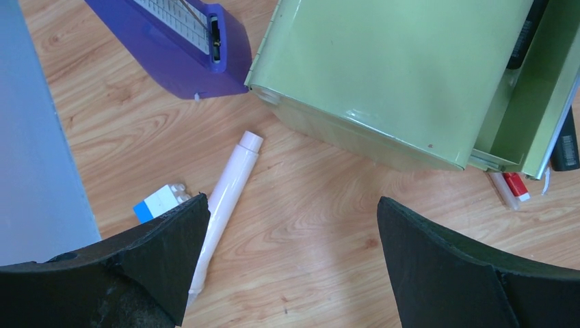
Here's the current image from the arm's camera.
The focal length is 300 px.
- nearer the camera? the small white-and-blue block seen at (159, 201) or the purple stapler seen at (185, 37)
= purple stapler
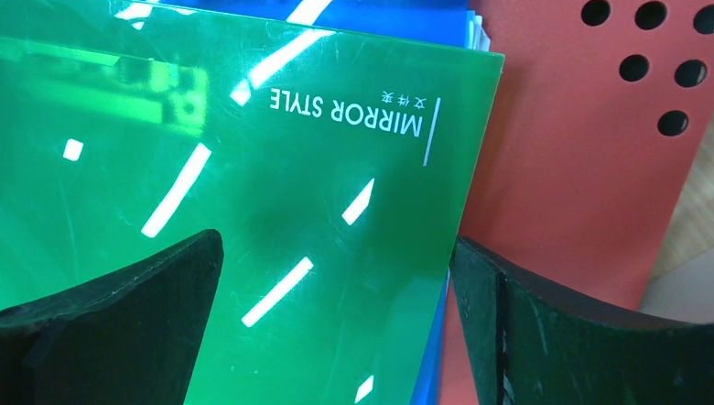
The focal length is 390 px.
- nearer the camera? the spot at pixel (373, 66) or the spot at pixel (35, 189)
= spot at pixel (373, 66)
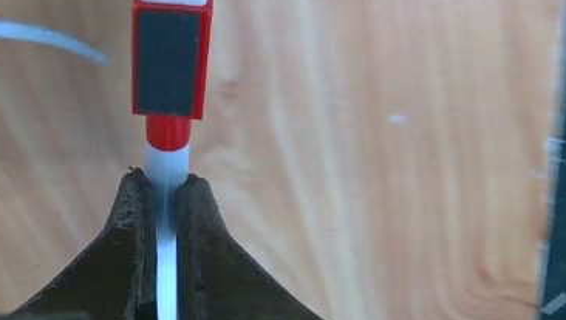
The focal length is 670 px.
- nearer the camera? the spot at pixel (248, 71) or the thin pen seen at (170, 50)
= thin pen seen at (170, 50)
